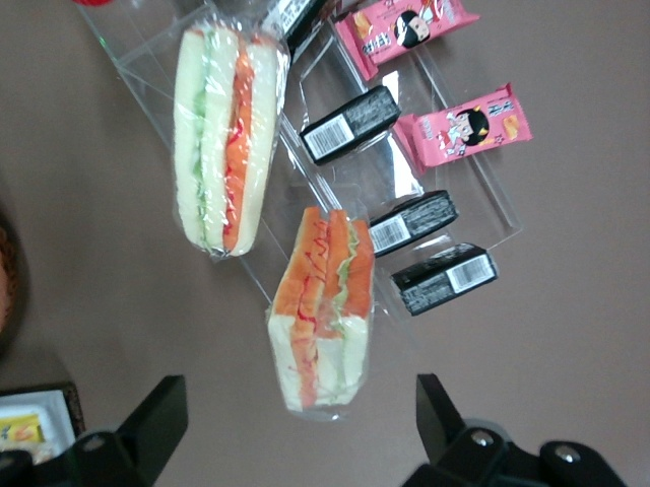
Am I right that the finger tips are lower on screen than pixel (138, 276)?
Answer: Yes.
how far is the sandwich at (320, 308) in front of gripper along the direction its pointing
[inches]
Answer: 1.5 in.
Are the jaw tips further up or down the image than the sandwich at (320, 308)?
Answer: Down.
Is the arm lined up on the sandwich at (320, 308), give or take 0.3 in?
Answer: No.
